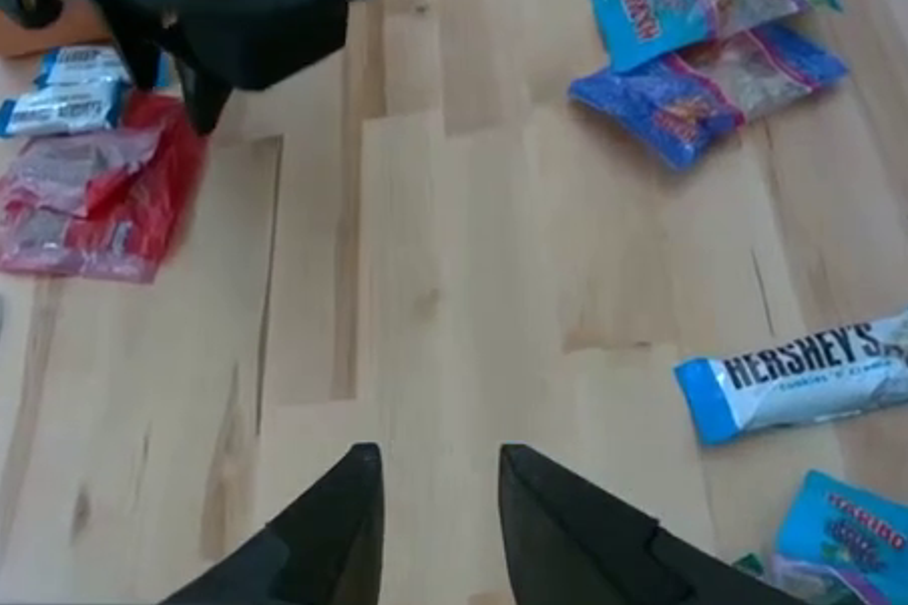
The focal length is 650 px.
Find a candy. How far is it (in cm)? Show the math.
Pixel: (856, 368)
Opposite edges: (820, 331), (839, 416)
Apparent size = √((839 - 820)² + (416 - 331)²) = 87 px
Actual size ≈ 3.0 cm
Depth = focal length × actual size / apparent size = 650 × 3.0 / 87 = 22.4 cm
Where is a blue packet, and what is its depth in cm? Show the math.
Pixel: (702, 91)
Opposite edges: (623, 125), (843, 66)
Apparent size = √((843 - 623)² + (125 - 66)²) = 228 px
Actual size ≈ 9.5 cm
Depth = focal length × actual size / apparent size = 650 × 9.5 / 228 = 27.1 cm
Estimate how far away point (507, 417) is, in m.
0.26
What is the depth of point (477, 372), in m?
0.27
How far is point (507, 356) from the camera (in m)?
0.27
